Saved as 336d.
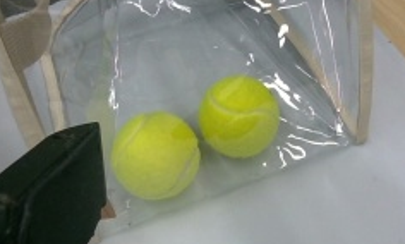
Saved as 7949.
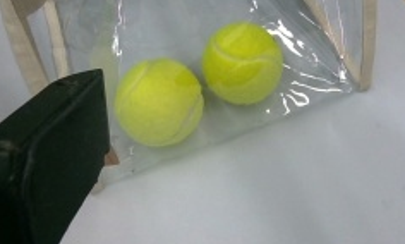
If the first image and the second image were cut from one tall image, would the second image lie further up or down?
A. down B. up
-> A.
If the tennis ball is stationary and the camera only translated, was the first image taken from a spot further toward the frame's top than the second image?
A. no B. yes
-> B.
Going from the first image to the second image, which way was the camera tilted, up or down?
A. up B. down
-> B.
